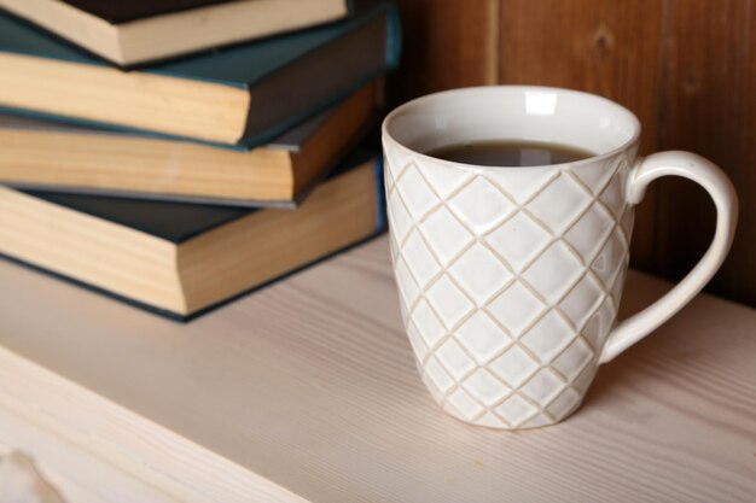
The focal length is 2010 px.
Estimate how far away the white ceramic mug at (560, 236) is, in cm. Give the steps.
Edge pixels: (386, 216), (738, 216)
Actual span ≈ 13.1 cm
Span in the image = 738 - 386 = 352 px
Distance = focal length * actual span / span in the image = 2010 * 13.1 / 352 = 74.8 cm
